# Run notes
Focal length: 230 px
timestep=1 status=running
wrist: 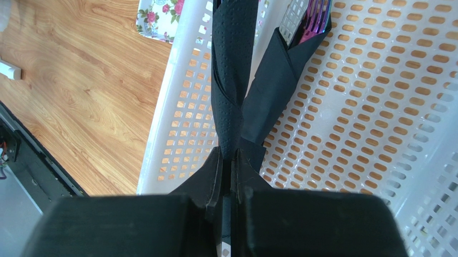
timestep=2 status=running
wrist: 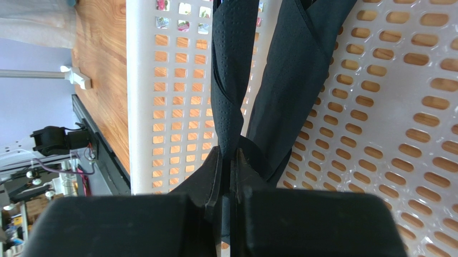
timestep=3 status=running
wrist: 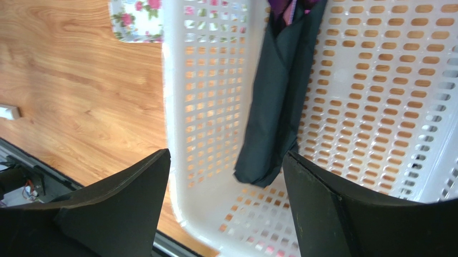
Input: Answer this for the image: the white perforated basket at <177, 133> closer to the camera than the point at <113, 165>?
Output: yes
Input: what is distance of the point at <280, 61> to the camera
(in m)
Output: 0.211 meters
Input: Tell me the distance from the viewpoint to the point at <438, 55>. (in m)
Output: 0.187 meters
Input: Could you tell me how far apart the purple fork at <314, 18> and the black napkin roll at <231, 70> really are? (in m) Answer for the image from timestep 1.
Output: 0.172 meters
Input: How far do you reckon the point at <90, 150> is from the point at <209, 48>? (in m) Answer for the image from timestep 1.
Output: 0.384 meters
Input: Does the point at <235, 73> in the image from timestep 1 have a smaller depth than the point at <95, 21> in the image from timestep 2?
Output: yes
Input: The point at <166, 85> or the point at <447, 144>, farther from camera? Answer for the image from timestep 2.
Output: the point at <166, 85>
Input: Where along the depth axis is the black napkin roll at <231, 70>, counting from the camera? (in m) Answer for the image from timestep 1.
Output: 0.101 meters
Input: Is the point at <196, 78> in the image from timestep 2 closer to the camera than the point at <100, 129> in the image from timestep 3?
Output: yes
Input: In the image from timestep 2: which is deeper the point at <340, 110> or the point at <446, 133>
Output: the point at <340, 110>
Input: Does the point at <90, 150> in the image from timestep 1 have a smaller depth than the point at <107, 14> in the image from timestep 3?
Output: no
